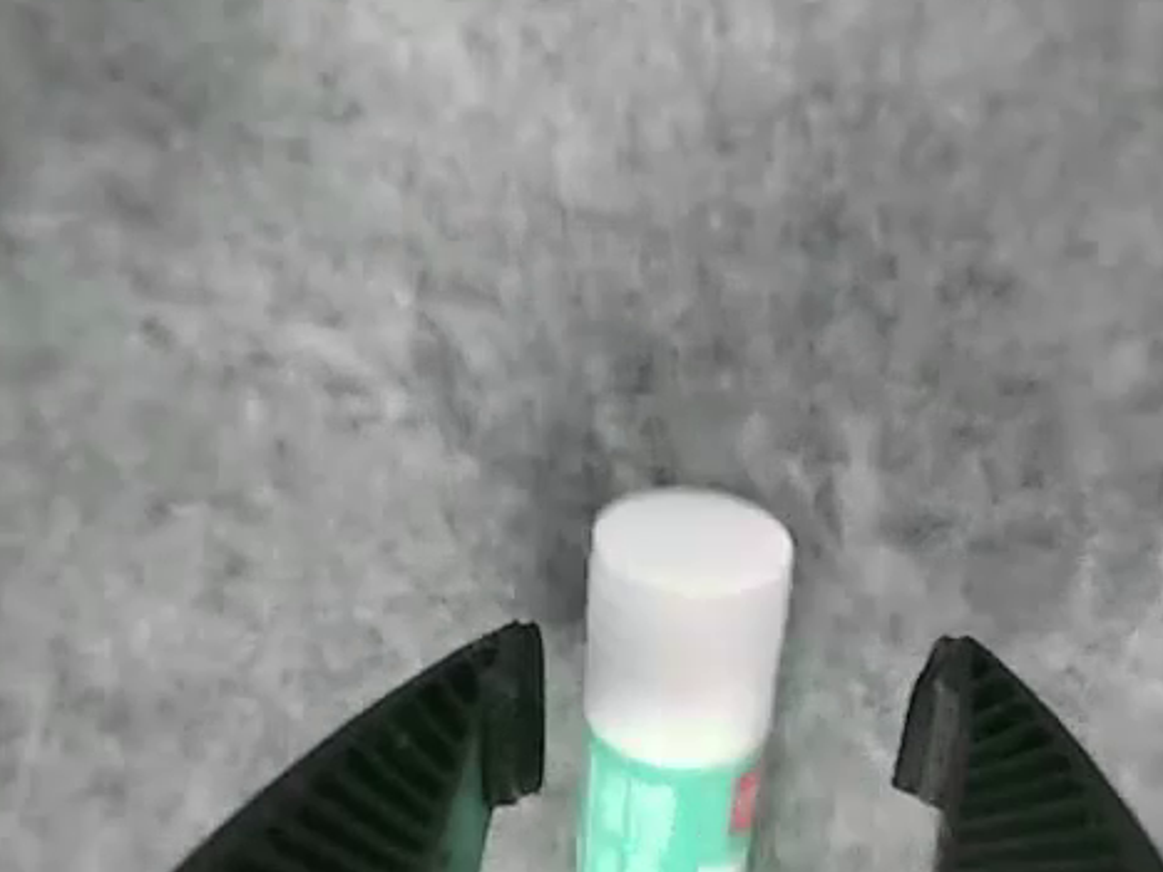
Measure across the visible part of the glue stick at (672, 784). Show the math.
Actual span ≈ 1.8 cm
Edges: (588, 780), (757, 788)
Span in pixels = sqrt((757 - 588)^2 + (788 - 780)^2) = 169 px
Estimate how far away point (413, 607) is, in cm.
12.8
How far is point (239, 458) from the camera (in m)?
0.121
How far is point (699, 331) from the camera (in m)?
0.116
